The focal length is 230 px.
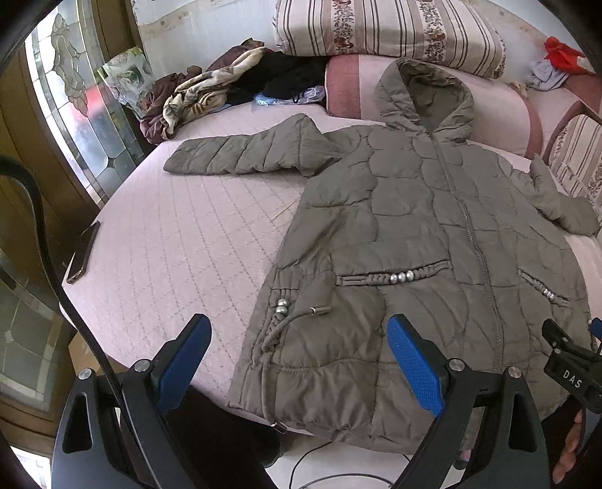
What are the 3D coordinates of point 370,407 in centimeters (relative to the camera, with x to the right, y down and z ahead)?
(6.0, 13.3, 15.9)

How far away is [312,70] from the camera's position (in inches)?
23.99

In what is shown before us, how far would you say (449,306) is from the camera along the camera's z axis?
196mm

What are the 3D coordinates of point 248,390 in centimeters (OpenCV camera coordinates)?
(-4.4, 11.7, 16.8)

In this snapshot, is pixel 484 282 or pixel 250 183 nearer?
pixel 484 282

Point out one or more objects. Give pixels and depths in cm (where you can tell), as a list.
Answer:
- pink quilted bed (181, 241): 33.2 cm
- floor (351, 456)
- phone (83, 252)
- olive-green quilted hooded coat (414, 233): 26.3 cm

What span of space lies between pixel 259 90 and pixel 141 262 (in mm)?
696

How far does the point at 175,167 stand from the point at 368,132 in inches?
17.72

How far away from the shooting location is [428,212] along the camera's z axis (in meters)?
0.288

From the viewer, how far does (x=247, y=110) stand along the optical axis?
2.087ft

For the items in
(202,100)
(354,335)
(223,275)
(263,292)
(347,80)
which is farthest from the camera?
(202,100)

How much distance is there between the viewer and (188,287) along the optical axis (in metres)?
0.279

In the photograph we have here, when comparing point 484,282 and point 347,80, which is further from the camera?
point 347,80

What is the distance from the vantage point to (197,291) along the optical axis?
0.900 feet

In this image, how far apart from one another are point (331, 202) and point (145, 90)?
1.032 m

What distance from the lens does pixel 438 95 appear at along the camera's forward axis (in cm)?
45.2

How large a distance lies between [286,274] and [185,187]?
1.068 ft

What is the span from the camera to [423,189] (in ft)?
1.056
